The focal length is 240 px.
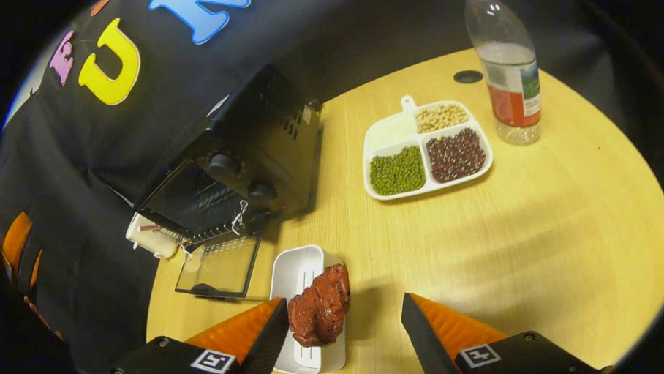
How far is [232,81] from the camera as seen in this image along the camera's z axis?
441 millimetres

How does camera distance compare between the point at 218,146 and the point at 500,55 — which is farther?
the point at 218,146

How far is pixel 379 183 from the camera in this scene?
0.260 meters

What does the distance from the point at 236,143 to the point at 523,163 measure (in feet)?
0.972

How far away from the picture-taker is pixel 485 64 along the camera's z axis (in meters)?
0.143

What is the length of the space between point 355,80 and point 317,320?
1.527 feet

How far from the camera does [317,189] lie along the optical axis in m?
0.343

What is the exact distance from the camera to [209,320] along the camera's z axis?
325mm

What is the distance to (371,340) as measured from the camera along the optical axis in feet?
0.548

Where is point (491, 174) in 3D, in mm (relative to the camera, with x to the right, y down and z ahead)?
(155, -17, 191)

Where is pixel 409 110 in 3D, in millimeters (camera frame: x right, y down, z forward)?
(103, -117, 287)

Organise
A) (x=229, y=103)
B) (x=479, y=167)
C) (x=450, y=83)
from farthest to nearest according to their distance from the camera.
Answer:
(x=450, y=83) > (x=229, y=103) > (x=479, y=167)

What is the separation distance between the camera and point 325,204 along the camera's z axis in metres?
0.314

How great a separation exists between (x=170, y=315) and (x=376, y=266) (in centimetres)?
62.8

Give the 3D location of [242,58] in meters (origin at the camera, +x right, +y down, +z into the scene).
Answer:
(-0.189, -0.311, 0.397)

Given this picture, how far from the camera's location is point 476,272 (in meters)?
0.153

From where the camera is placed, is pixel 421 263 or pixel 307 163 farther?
pixel 307 163

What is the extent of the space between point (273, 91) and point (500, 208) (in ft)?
1.135

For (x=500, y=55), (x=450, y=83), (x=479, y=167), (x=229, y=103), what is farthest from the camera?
(x=450, y=83)

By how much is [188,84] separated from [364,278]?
58.8cm

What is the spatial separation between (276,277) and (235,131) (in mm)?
183

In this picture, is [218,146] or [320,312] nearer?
[320,312]

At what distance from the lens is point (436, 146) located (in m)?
0.236
